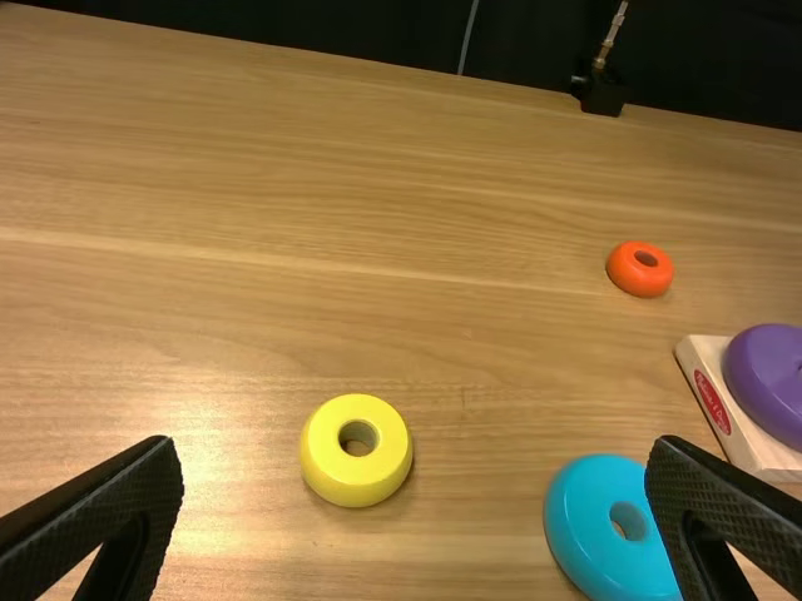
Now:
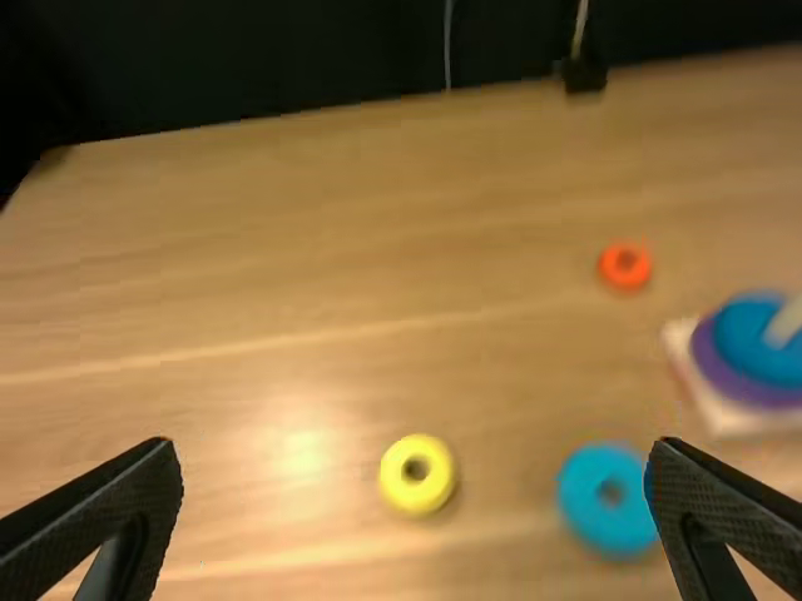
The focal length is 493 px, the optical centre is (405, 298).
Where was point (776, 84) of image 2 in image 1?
[783, 152]
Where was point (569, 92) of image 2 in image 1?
[584, 110]
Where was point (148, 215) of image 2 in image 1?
[76, 90]
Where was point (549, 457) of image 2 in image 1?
[538, 460]
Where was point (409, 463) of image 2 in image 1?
[347, 429]
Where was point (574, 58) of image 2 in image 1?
[596, 73]
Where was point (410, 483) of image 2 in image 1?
[345, 456]
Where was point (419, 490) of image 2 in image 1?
[356, 467]
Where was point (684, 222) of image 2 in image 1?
[701, 243]
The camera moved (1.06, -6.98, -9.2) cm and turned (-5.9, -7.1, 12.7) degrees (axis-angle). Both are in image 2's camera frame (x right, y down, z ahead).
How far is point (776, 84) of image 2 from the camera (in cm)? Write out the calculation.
Match in image 1: (783, 152)
Lens distortion: small
Corrected for the turn = (783, 152) rotated by (5.9, 7.1, -12.7) degrees = (857, -27)
Disparity in y = -27 - 84 = -111 px
Pixels from centre = -27 - 298 = -325 px
Depth = (focal length * move down - pixels from centre * move ahead) / disparity = (493 * (-6.98) - (-325) * (-9.2)) / (-111) = (-3441.14 - 2990) / (-111) = -6431.14 / (-111) = 57.9 cm
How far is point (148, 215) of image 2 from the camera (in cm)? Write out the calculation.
Match in image 1: (76, 90)
Lens distortion: small
Corrected for the turn = (76, 90) rotated by (5.9, 7.1, -12.7) degrees = (106, 116)
Disparity in y = 116 - 215 = -99 px
Pixels from centre = 116 - 298 = -182 px
Depth = (focal length * move down - pixels from centre * move ahead) / disparity = (493 * (-6.98) - (-182) * (-9.2)) / (-99) = (-3441.14 - 1674.4) / (-99) = -5115.54 / (-99) = 51.7 cm
